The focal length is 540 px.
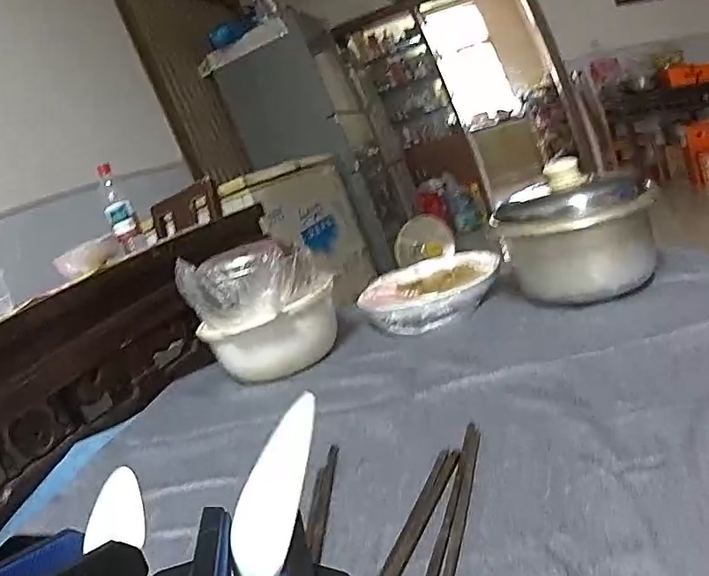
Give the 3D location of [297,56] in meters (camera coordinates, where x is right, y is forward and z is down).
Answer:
(-0.273, 2.970, -1.361)

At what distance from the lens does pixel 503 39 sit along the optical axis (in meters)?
4.455

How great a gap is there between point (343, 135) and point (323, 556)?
295.5 cm

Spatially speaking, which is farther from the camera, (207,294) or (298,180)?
(298,180)

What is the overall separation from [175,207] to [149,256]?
0.922m

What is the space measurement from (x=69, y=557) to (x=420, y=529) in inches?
8.44

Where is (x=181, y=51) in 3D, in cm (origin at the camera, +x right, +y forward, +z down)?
(-97.4, 299.0, -148.8)

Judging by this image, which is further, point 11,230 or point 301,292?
point 11,230

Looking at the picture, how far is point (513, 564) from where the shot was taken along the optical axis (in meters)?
0.251

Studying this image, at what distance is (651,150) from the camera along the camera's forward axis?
12.585 feet

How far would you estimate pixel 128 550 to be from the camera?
125 mm

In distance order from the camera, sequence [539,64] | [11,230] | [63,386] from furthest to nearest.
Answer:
[539,64], [11,230], [63,386]

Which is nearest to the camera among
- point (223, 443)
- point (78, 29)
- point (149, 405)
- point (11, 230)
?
point (223, 443)

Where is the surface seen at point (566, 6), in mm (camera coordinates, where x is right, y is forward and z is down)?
(1912, 3976, -2449)

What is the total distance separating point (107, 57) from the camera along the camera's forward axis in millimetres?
2347

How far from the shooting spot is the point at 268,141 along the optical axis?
3.193 m

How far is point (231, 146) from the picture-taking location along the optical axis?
316.1cm

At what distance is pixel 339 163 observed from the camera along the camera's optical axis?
10.163ft

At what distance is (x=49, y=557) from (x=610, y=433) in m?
0.334

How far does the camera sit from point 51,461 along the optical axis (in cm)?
56.1

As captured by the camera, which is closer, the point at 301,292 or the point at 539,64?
the point at 301,292

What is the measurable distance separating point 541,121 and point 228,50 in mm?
2942

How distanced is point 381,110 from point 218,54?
5.427 ft
